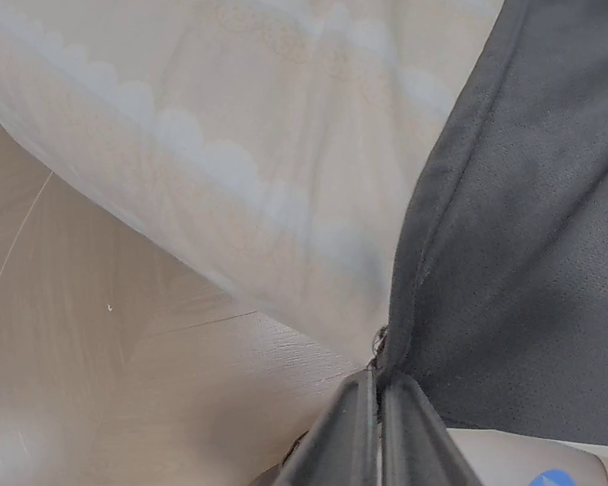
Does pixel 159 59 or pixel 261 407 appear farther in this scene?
pixel 261 407

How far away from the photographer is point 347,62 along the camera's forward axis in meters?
0.113

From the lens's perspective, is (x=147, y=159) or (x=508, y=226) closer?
(x=508, y=226)

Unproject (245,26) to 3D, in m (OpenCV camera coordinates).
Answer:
(-0.030, -0.094, 0.120)

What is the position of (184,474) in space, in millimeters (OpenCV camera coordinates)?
(-234, 415, 494)

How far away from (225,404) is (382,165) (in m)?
0.525

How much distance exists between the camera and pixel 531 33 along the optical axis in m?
0.109

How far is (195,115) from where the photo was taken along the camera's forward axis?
0.386 feet

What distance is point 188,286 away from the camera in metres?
0.536

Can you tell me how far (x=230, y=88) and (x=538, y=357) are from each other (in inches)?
6.81

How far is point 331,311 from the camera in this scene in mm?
117

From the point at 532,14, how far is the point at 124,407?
2.426 ft

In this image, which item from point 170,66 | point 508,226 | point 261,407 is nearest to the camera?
point 508,226

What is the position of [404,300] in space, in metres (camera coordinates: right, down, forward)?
(0.034, 0.020, 0.103)

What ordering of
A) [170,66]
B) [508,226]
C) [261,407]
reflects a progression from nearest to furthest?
[508,226] < [170,66] < [261,407]

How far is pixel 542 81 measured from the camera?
104 millimetres

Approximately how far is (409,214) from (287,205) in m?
0.043

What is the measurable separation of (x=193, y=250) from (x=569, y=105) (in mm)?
183

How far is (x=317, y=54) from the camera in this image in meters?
0.115

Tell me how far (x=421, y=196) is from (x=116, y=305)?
0.605m

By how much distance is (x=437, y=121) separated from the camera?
0.354ft

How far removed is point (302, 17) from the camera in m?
0.119

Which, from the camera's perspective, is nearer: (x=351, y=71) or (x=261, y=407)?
(x=351, y=71)
